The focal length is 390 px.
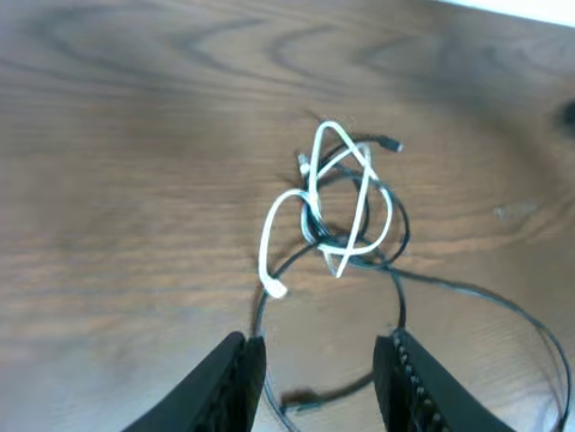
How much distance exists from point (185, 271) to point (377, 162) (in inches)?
9.03

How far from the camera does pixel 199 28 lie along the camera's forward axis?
1.249ft

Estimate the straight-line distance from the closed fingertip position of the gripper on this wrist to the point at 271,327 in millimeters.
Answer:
250

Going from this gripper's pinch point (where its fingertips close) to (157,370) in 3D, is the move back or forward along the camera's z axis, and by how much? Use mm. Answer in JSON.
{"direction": "forward", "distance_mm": 205}

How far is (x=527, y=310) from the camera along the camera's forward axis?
1.469 feet

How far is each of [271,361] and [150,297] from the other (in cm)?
11.2

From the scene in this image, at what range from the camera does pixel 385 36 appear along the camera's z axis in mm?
468

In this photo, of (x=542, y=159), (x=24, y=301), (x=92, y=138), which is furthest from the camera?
(x=542, y=159)

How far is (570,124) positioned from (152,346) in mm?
327

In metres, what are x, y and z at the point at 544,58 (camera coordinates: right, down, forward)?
(0.412, -0.253, 0.586)

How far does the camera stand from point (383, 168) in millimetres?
419

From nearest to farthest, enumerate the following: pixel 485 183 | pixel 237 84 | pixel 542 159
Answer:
pixel 237 84 → pixel 485 183 → pixel 542 159

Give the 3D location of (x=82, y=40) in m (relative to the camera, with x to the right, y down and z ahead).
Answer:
(-0.171, -0.147, 0.339)

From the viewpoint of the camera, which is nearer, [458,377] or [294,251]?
[294,251]

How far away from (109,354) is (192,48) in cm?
27.3

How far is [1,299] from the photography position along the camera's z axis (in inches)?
10.95

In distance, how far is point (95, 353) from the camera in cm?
28.9

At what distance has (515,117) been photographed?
524 mm

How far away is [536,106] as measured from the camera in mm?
548

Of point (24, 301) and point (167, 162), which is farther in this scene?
point (167, 162)

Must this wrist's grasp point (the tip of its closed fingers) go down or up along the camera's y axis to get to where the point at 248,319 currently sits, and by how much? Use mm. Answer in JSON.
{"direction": "down", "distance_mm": 53}

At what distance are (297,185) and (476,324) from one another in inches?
9.92

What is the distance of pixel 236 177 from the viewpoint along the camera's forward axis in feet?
1.17

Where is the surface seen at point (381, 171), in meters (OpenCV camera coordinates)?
(0.103, -0.049, 0.417)

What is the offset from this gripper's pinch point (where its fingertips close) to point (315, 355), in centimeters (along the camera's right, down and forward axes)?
(1.8, 9.0, 24.9)

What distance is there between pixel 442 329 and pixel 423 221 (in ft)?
0.38
